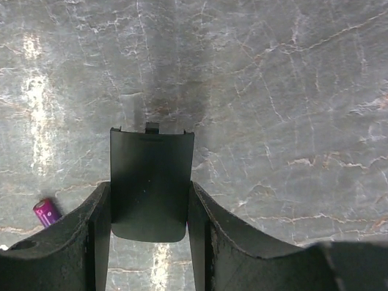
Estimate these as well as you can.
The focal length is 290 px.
width of the small black battery cover at <151, 179> (m): 0.037
longest extent of the small black battery cover at <151, 179> (m): 0.058
the purple battery at <46, 211> vs the small black battery cover at <151, 179> farther: purple battery
